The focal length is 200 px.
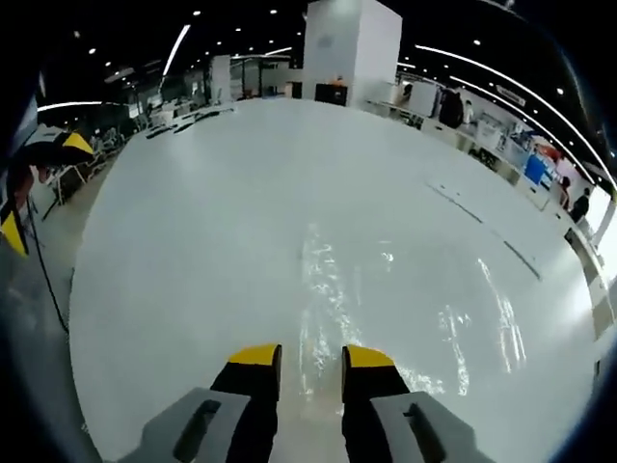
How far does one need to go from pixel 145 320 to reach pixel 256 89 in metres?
6.612

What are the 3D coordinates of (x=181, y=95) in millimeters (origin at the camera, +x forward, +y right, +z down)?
(3588, -3489, -4217)

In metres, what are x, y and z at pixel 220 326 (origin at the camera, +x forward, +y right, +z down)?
(0.136, -0.066, 0.058)

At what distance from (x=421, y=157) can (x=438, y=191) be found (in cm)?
19.9

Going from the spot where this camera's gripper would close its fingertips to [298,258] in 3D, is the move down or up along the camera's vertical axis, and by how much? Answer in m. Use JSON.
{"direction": "up", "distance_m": 0.047}

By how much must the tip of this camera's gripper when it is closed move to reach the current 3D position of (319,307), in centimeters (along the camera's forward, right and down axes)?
(2.6, -0.3, -1.0)

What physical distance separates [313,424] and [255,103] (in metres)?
1.418

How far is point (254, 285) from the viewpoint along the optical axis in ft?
0.538

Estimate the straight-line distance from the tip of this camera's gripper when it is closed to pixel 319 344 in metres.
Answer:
0.013

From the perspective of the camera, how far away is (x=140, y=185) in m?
0.286

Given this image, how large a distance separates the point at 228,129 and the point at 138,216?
44.4cm

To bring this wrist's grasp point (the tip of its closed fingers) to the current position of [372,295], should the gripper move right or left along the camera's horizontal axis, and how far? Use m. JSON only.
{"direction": "right", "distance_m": 0.042}

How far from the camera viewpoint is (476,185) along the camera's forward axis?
38.5 cm

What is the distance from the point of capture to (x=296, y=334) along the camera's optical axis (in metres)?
0.137

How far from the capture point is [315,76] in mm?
1972

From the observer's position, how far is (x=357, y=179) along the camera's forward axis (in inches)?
11.89

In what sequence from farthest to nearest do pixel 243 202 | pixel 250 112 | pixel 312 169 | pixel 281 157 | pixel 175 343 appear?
pixel 250 112 → pixel 281 157 → pixel 312 169 → pixel 243 202 → pixel 175 343

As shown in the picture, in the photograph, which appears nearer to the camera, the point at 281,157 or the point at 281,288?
the point at 281,288

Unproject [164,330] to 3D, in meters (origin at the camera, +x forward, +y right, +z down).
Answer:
(0.125, -0.116, 0.066)

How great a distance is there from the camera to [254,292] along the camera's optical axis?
159mm

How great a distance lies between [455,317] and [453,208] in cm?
21.5

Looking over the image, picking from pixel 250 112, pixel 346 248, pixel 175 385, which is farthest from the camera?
pixel 250 112

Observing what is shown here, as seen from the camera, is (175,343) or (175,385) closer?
(175,385)

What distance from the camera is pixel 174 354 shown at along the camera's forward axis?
114mm

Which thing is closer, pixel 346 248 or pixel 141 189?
pixel 346 248

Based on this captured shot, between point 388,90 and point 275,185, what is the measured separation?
2.408 m

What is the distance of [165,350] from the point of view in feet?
0.375
